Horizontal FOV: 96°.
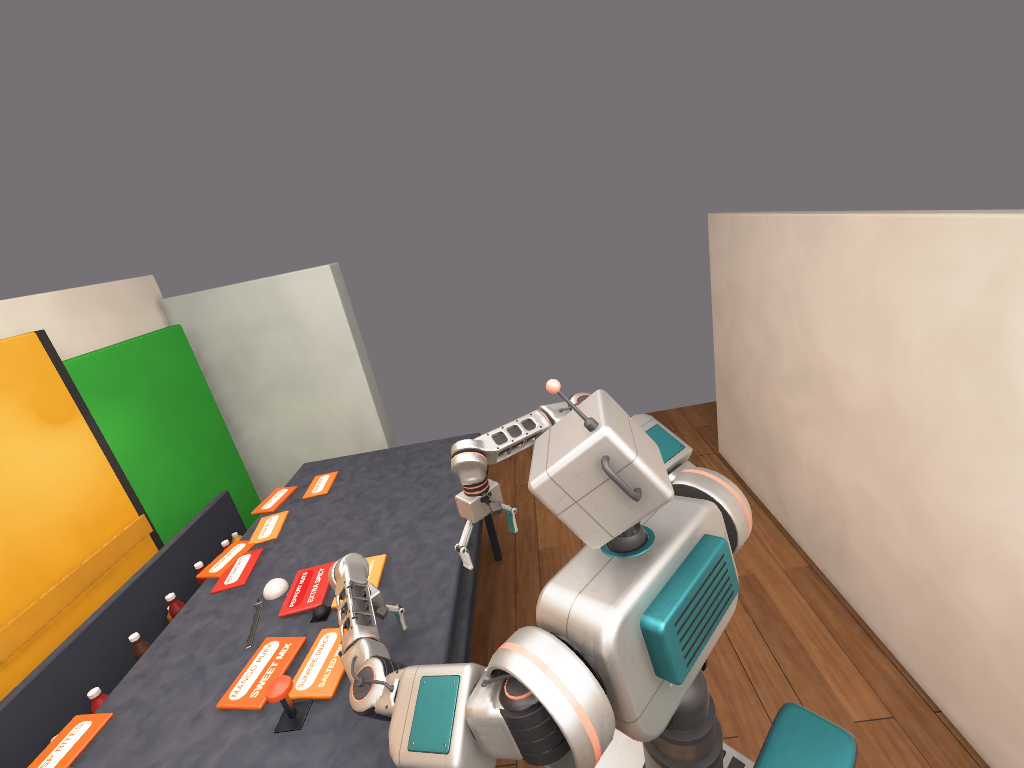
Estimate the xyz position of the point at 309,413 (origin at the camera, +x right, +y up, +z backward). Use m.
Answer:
(-1.352, -0.197, -3.086)

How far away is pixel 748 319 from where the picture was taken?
242.3 centimetres

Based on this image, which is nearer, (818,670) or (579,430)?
(579,430)

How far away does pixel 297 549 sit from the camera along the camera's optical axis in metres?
1.792

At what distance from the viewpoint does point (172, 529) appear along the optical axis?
94.49 inches

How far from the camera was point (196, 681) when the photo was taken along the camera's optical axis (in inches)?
51.07

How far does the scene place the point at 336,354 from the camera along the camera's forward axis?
9.656 feet

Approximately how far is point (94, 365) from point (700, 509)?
2.638 meters

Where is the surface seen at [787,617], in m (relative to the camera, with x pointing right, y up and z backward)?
(1.179, -0.999, -1.979)

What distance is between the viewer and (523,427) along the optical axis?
113.4cm

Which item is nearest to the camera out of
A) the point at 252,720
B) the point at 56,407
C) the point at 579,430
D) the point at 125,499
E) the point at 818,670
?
the point at 579,430

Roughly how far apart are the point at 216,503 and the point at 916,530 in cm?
305.6

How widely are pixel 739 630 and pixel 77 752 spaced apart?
2210 mm

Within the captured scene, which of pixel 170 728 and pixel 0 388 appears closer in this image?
pixel 170 728

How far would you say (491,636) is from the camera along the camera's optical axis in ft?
7.158

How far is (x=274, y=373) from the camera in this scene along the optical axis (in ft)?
9.807

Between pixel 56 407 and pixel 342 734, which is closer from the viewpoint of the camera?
pixel 342 734

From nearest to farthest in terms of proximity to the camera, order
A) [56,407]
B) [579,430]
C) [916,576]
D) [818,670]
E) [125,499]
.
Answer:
[579,430], [916,576], [818,670], [56,407], [125,499]

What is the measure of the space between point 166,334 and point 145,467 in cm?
75.8

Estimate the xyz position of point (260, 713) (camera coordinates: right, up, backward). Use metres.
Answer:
(-0.634, -0.831, -1.166)

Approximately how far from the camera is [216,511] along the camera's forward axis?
245.5 cm

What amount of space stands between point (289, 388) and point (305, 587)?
1.781 metres

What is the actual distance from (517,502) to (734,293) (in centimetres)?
186.4
